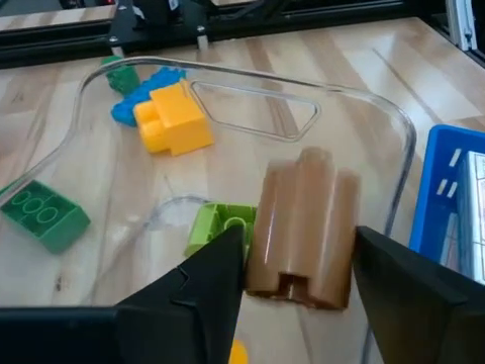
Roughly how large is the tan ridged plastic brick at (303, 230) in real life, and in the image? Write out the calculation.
Actual span ≈ 4.4 cm
Endpoints: (295, 301), (313, 147)
Span in pixels = sqrt((313 - 295)^2 + (301 - 147)^2) = 155 px
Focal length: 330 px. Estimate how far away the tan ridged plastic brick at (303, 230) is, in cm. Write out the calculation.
Distance = focal length * actual span / span in pixels = 330 * 4.4 / 155 = 9.4 cm
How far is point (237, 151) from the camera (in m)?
0.288
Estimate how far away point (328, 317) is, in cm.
18.8
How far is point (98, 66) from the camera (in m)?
0.405
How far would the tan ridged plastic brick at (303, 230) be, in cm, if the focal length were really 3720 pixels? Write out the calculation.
Distance = focal length * actual span / span in pixels = 3720 * 4.4 / 155 = 105.6 cm
